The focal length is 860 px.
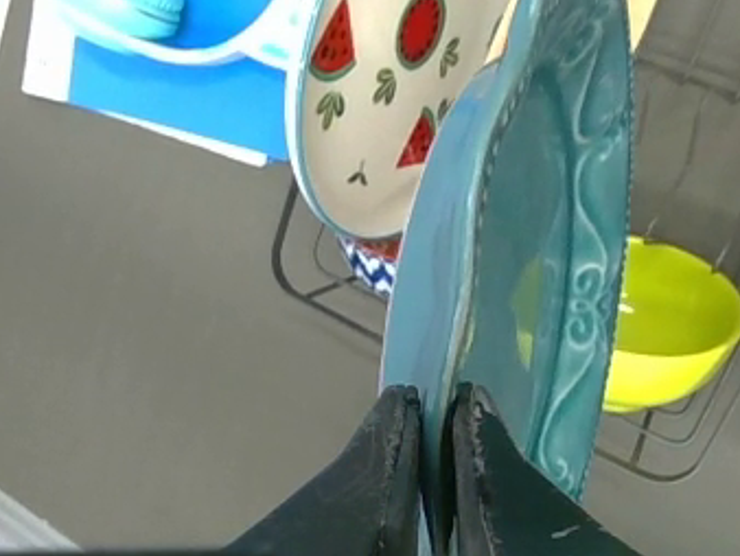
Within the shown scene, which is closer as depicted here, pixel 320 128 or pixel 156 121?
pixel 320 128

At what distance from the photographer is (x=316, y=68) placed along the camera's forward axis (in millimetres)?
369

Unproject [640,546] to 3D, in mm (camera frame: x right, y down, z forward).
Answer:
(165, 164, 508)

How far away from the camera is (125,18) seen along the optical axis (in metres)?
0.57

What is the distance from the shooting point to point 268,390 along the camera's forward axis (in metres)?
0.62

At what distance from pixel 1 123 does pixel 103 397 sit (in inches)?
9.29

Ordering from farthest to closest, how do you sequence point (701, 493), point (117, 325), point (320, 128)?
point (117, 325) > point (701, 493) > point (320, 128)

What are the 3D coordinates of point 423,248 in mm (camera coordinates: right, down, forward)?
(10, -5, 152)

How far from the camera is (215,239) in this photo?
0.63m

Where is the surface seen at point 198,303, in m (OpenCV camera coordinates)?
(-0.125, 0.019, 0.639)

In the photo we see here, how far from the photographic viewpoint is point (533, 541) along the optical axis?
0.08 meters

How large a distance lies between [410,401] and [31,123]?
2.098ft

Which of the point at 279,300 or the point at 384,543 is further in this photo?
the point at 279,300

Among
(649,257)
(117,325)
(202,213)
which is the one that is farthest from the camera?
(117,325)

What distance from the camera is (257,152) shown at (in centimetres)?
60.1

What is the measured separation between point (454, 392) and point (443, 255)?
0.076 ft

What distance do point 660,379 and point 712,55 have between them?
20.1cm

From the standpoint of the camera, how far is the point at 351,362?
58.7 centimetres

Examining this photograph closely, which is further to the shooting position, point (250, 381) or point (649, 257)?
point (250, 381)

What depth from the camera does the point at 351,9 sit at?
14.62 inches

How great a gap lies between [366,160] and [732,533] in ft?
0.99

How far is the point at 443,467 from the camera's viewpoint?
0.11 m

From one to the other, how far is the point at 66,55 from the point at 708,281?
1.621ft
